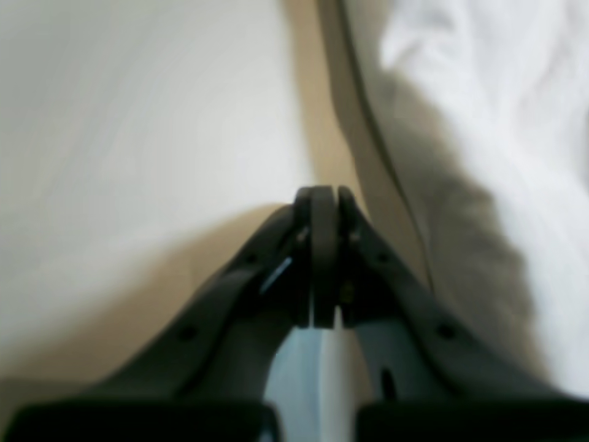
What is the distance between the camera and the spot at pixel column 169, row 118?
=> 128 mm
I'm wondering how far the spot at pixel column 6, row 58 is from the spot at pixel column 204, row 180.
=> 73 mm
Estimate how far the spot at pixel column 233, row 183 lies from the spot at pixel column 105, row 100 in the physical scene.
=> 52 mm
How far back from the lens is the spot at pixel column 170, row 303?
=> 123 mm
I'm checking: the spot at pixel column 204, row 180 further than 70 mm from the camera? Write 1 for yes and 0 for no.
=> 1
